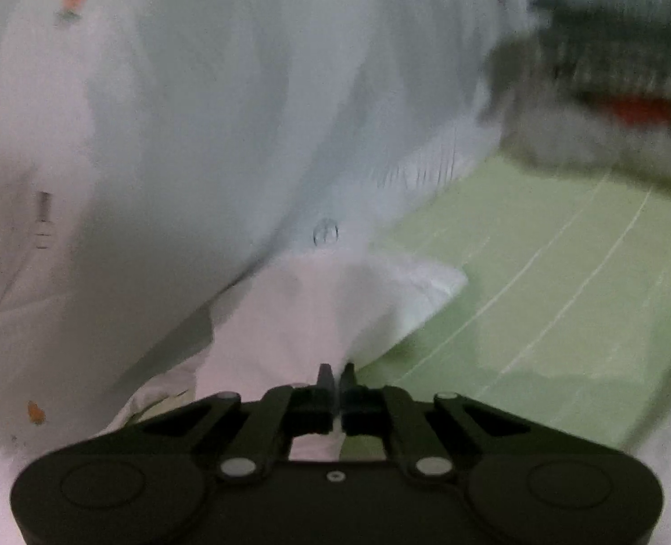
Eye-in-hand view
In this image, the depth of the pale blue printed sheet seen at (241, 111) is roughly 250 millimeters.
In this image, the depth of the green gridded mat seen at (533, 291) is roughly 207 millimeters.
The nearer to the camera, of the spot at pixel (95, 244) and the spot at pixel (307, 235), is the spot at pixel (95, 244).
